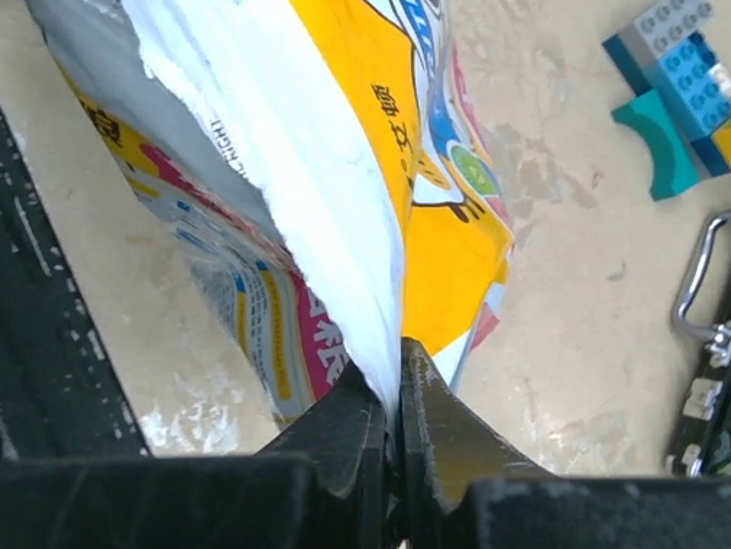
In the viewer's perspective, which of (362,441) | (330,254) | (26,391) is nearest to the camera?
(362,441)

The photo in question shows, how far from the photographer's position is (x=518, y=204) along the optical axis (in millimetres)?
434

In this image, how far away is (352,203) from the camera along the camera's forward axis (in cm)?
11.6

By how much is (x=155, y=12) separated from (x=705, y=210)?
470mm

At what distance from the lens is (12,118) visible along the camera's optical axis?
0.37 m

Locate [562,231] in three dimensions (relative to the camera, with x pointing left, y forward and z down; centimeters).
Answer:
(-14.0, 44.0, -3.1)

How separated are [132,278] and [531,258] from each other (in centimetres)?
26.0

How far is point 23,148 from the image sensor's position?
14.53 inches

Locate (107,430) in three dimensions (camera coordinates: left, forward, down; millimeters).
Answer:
(148, 368, 90)

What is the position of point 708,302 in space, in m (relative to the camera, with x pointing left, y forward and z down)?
(-0.261, 0.461, 0.021)

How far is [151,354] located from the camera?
0.38m

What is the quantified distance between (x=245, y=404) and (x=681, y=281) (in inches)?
12.88

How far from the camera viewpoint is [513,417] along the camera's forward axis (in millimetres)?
424

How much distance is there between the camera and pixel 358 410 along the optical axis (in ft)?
0.32

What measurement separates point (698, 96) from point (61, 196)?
417 mm

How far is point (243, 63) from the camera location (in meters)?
0.11

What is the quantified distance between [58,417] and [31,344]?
44mm

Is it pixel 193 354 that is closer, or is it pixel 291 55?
pixel 291 55

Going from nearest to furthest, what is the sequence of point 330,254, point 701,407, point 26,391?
point 330,254, point 26,391, point 701,407

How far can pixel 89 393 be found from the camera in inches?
14.45

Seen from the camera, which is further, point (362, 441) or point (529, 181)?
point (529, 181)

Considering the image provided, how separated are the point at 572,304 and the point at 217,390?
24.7 centimetres
